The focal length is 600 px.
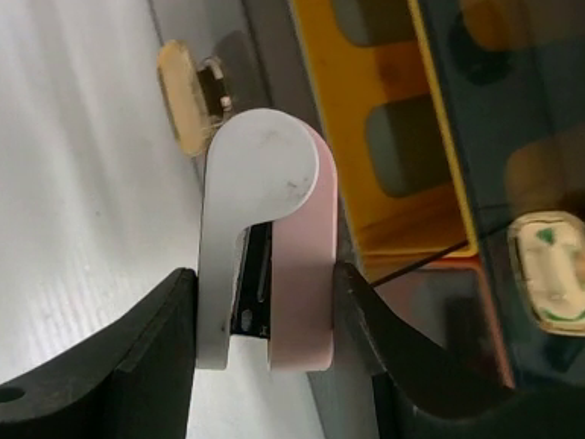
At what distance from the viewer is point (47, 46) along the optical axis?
29.2 cm

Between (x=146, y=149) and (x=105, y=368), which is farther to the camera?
(x=146, y=149)

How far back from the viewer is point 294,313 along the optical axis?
14.3 centimetres

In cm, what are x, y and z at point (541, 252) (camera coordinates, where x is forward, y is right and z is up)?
(18.3, 7.6, -1.0)

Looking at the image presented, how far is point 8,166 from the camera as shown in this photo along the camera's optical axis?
280 mm

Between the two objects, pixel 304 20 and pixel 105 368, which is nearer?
pixel 105 368

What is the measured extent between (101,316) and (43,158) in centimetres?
8.3

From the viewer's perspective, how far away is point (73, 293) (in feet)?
0.960

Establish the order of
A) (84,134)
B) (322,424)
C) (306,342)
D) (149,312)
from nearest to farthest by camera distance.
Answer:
(149,312) < (306,342) < (84,134) < (322,424)

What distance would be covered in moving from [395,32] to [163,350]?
0.783 feet

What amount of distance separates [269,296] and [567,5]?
0.120 metres

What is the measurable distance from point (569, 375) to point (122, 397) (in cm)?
17.3

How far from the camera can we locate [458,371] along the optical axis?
8.3cm

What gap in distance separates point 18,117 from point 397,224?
0.619 ft

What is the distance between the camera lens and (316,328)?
145mm

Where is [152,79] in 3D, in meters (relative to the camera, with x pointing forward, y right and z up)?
(0.320, -0.075, 0.075)

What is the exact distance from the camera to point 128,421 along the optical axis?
0.264 feet

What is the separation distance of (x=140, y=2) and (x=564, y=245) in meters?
0.249

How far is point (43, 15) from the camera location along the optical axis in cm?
29.2

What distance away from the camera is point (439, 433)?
0.044 m

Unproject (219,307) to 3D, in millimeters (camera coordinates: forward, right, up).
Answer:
(139, -17, -20)

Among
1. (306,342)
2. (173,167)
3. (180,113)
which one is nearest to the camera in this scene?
(306,342)

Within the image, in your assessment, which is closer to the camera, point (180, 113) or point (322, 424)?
point (180, 113)
